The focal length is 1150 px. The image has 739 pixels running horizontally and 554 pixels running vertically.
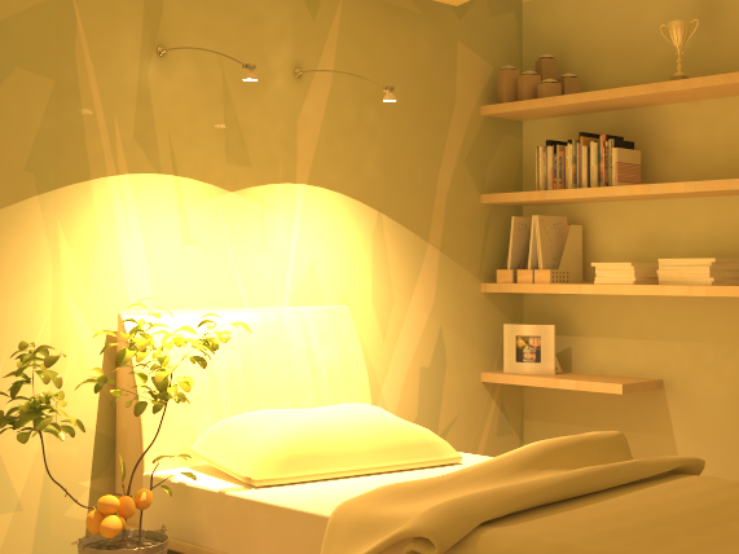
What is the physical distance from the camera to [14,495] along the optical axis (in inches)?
143

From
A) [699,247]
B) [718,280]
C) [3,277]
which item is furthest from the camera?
[699,247]

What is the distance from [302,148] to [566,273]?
1.34m

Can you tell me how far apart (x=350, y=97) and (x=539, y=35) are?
1175 millimetres

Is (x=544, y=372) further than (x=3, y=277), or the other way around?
(x=544, y=372)

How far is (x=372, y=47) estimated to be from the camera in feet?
15.4

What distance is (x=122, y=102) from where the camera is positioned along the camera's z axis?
3.89 m

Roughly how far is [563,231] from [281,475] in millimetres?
2123

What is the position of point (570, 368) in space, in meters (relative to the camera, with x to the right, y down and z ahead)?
(0.90, 0.41, 5.17)

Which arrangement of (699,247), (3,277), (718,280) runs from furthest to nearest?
(699,247) → (718,280) → (3,277)

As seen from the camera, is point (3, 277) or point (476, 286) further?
point (476, 286)

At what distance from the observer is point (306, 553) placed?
10.2ft

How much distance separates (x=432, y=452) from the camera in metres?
3.80

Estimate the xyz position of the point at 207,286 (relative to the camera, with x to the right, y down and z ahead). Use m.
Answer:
(-0.58, 0.03, 4.14)

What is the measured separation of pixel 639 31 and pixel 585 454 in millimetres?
2155

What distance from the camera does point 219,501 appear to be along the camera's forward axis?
3408 mm

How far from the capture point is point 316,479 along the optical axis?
354 centimetres

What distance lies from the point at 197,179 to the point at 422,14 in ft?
4.57

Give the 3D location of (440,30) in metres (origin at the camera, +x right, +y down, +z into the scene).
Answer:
(0.31, -1.08, 4.97)

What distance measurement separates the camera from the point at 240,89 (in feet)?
13.9

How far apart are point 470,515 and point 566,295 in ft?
8.59

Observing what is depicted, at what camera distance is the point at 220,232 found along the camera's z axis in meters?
4.17
